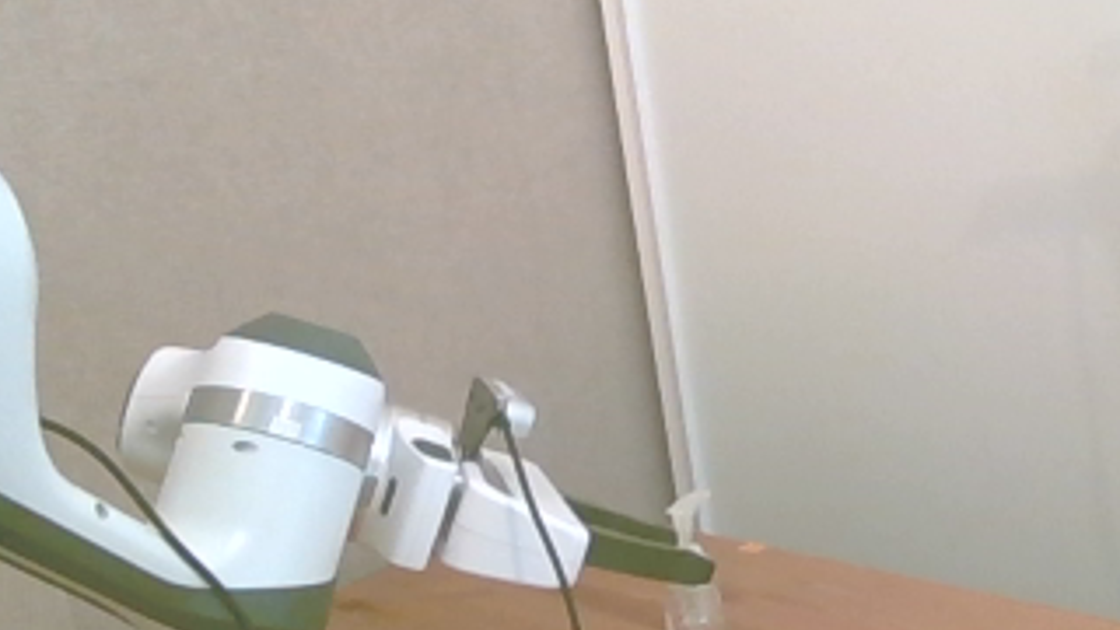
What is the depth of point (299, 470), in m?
0.69
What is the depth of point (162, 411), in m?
0.74
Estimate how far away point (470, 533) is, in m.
0.76
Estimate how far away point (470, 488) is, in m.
0.76
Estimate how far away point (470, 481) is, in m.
0.77
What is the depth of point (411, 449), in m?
0.79
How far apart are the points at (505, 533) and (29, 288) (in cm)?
28.7
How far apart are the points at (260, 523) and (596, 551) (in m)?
0.22
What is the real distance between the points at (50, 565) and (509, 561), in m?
0.24
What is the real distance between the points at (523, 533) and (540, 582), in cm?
3.0
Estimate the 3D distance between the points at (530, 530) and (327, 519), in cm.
11.4
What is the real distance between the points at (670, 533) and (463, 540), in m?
0.19
